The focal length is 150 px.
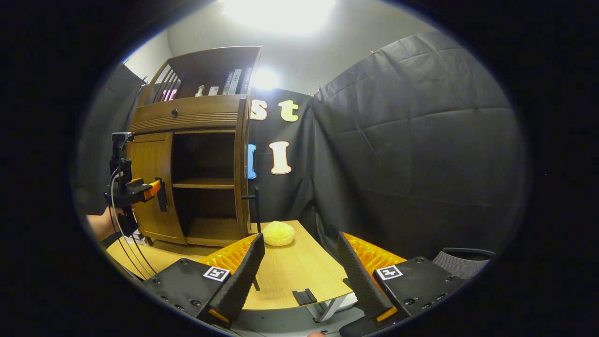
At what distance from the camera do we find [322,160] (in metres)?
1.19

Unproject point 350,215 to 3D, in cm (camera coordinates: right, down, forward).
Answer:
(32.4, 32.3, 90.2)

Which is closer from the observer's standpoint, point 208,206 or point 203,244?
point 203,244

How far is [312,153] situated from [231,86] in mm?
955

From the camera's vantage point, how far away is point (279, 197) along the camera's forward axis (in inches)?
53.61

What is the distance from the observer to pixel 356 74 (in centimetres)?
75.2

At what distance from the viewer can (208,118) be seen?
0.44 metres

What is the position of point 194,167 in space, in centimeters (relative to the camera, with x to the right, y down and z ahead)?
(-64.4, -2.8, 75.1)

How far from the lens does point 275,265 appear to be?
1.734 ft

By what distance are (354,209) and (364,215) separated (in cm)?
12.2

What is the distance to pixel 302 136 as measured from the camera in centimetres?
142.0

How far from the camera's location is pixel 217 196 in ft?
2.79

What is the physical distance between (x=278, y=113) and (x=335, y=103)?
57.7 cm

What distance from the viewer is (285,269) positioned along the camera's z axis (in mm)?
499

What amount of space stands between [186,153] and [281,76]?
136.6 centimetres

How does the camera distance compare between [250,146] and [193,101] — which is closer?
[193,101]

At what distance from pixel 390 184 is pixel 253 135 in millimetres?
1135

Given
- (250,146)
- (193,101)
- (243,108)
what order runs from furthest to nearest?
(250,146), (193,101), (243,108)

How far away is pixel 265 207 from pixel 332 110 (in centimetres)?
111.2

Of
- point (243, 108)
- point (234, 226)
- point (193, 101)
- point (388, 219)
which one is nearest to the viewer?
point (243, 108)

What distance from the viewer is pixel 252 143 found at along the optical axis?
1241 millimetres

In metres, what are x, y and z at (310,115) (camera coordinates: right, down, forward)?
(0.106, -0.647, 1.431)
